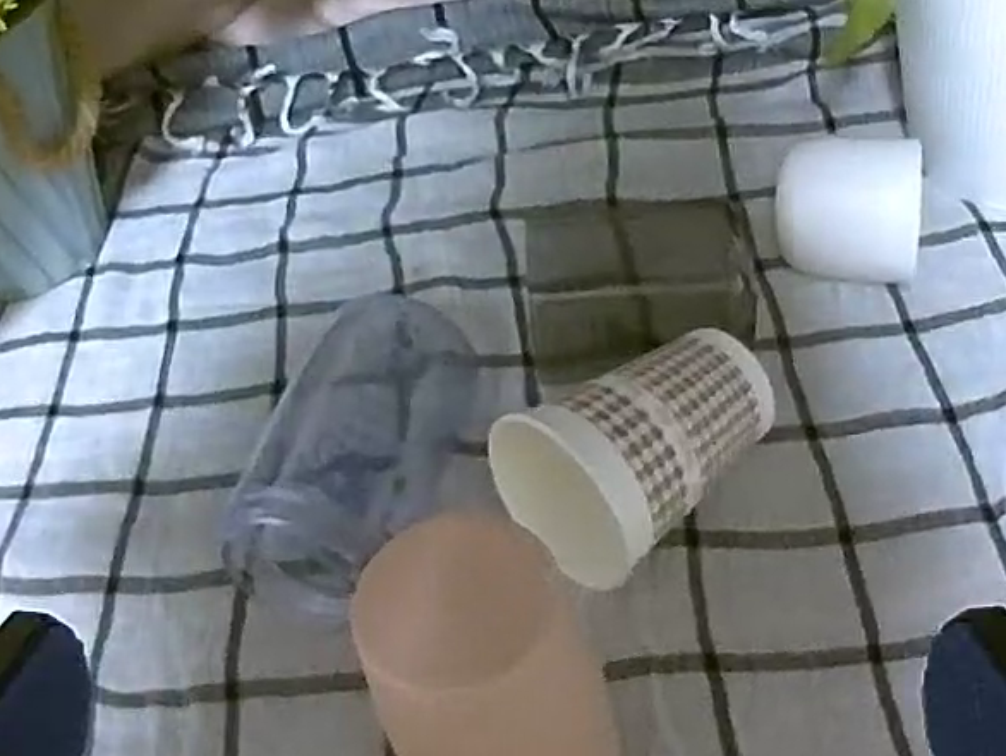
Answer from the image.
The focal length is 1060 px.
Should the bottle go down or up in the frame in order to reach the pale blue ribbed vase?
A) up
B) down
A
Is the bottle narrow enough to fit between the fingers when they open to 40 mm?
A) Yes
B) No
B
In the image, should the pale blue ribbed vase move up or down to reach the paper cup?
A) up
B) down
B
For horizontal centring in the photo, must the pale blue ribbed vase travel left or right?
A) left
B) right
B
The pale blue ribbed vase is the destination. Which way should the bottle be pushed: left or right?
A) right
B) left
B
If the pale blue ribbed vase stays put, does the paper cup need a nudge closer to the camera or farther from the camera to meet it?
A) farther
B) closer
A
